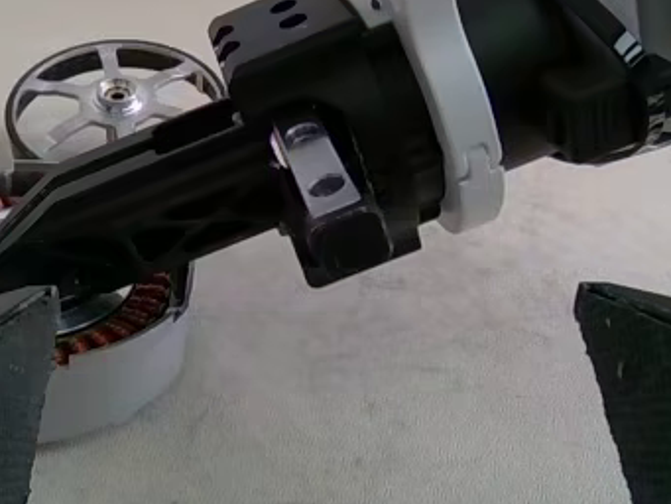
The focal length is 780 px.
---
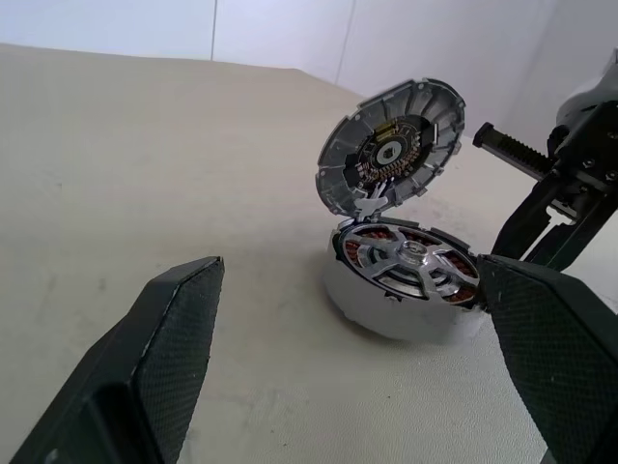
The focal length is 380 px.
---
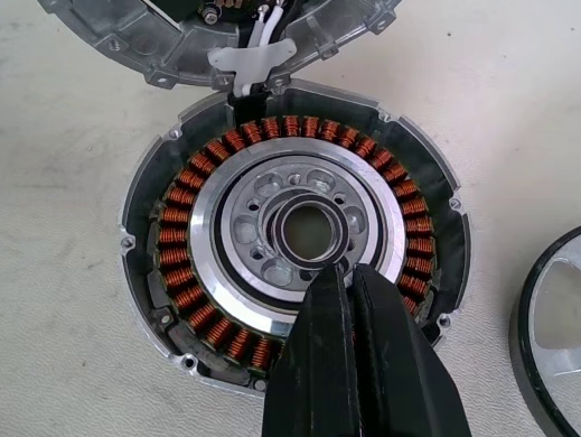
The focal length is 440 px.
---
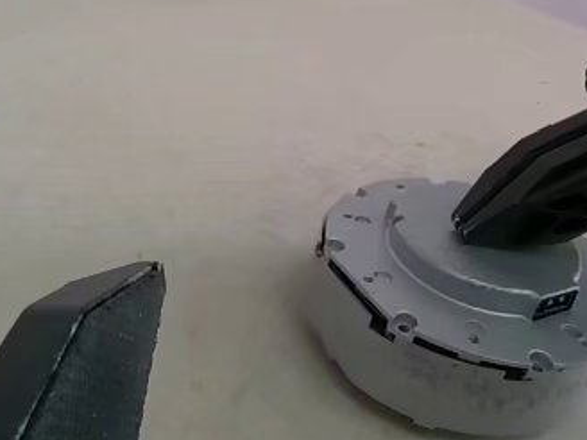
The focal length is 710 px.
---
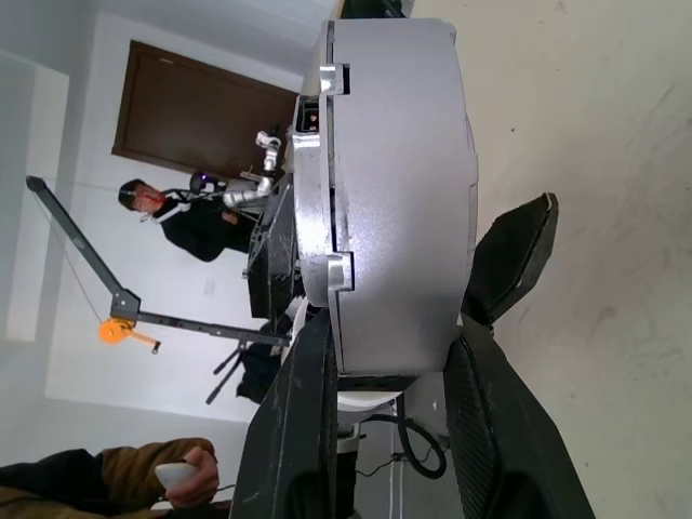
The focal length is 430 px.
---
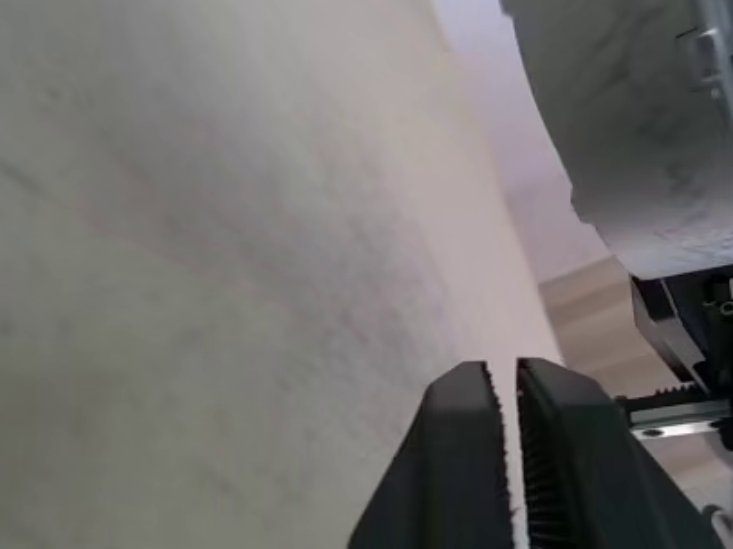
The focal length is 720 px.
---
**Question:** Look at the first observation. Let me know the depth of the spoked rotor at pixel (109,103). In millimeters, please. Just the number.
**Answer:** 263

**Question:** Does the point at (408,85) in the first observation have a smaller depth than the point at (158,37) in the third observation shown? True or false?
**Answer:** False

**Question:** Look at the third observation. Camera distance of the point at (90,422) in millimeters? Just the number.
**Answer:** 115

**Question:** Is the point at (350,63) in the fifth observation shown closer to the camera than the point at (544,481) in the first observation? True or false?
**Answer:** True

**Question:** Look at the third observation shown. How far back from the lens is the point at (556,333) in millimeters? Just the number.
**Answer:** 133

